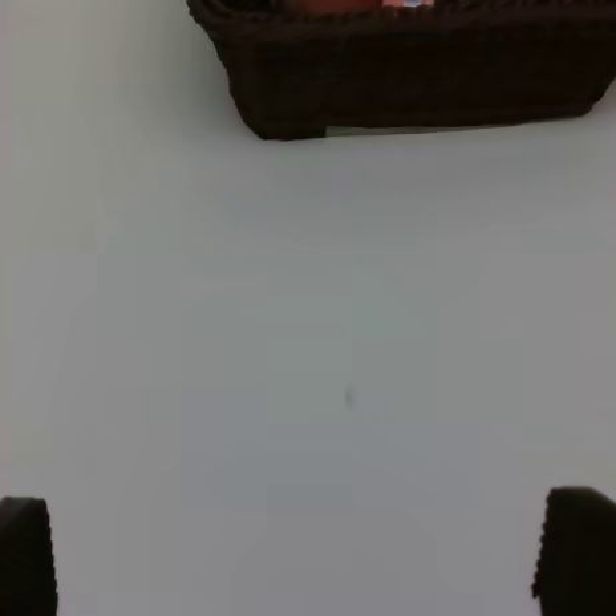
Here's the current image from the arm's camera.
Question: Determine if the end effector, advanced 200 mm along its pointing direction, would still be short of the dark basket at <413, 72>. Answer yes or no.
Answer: Yes.

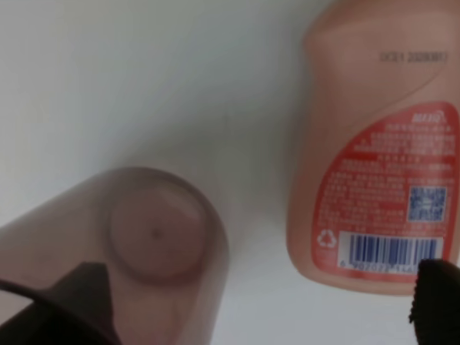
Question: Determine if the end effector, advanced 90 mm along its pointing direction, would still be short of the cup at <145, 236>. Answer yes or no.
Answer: No.

